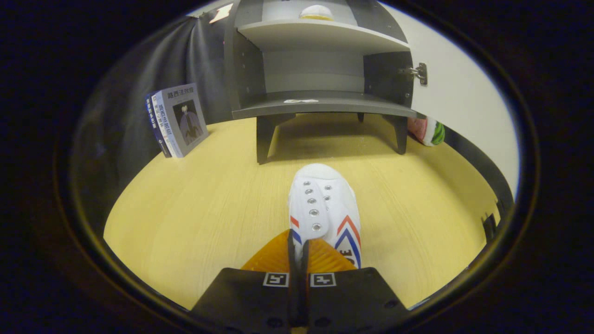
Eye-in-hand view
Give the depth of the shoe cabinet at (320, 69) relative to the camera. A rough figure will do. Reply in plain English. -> The camera sees the shoe cabinet at (320, 69) at a depth of 392 mm.
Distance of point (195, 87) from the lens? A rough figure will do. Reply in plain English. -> The image puts point (195, 87) at a depth of 336 mm.
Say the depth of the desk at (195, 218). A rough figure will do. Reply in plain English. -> Seen from the camera, the desk at (195, 218) lies at a depth of 199 mm.
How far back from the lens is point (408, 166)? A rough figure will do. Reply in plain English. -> The range from the camera to point (408, 166) is 271 mm.
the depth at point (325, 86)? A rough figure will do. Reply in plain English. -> By my estimate, point (325, 86) is 436 mm from the camera.
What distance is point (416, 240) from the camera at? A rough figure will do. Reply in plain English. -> Point (416, 240) appears at a camera distance of 140 mm.
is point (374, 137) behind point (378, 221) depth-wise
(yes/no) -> yes
